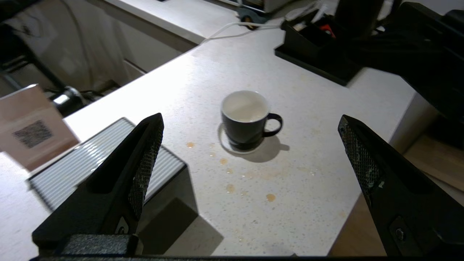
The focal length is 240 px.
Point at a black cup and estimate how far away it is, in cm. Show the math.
Pixel: (245, 108)
Edges: (231, 93), (262, 140)
Size in the image = sqrt((262 - 231)^2 + (140 - 93)^2) = 56 px
Actual size: about 11.3 cm
Depth = focal length * actual size / size in the image = 240 * 11.3 / 56 = 48.4 cm
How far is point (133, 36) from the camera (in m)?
1.197
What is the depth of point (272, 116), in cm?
44.2
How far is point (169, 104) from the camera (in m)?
0.577
